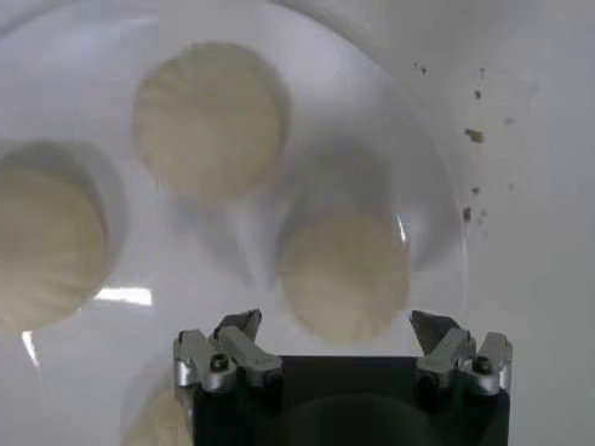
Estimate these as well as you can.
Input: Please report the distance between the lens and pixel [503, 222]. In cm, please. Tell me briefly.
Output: The distance from the camera to pixel [503, 222] is 27.8 cm.
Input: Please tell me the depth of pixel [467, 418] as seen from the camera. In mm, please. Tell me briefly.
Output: Looking through the camera, pixel [467, 418] is about 131 mm away.
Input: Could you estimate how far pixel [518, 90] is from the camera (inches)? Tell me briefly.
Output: Pixel [518, 90] lies at roughly 10.8 in from the camera.
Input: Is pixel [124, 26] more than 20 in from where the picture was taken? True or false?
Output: false
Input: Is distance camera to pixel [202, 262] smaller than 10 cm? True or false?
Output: false
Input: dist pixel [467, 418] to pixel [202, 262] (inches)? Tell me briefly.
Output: In the real scene, pixel [467, 418] and pixel [202, 262] are separated by 6.5 in, point to point.
